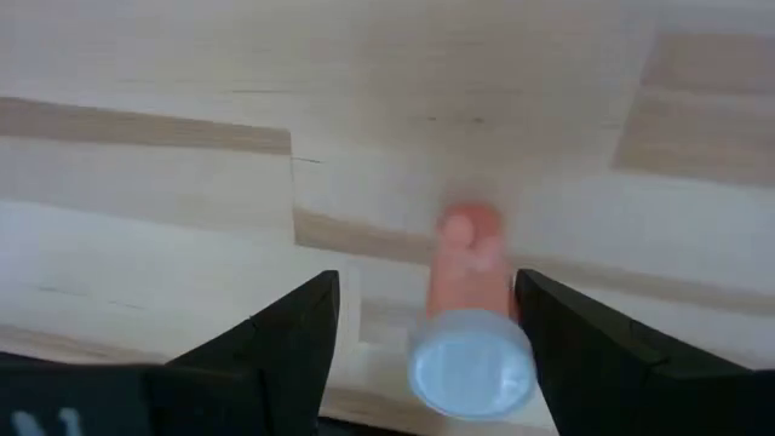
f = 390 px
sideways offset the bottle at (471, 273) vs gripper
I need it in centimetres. Roughly 1.1 centimetres right for the bottle at (471, 273).
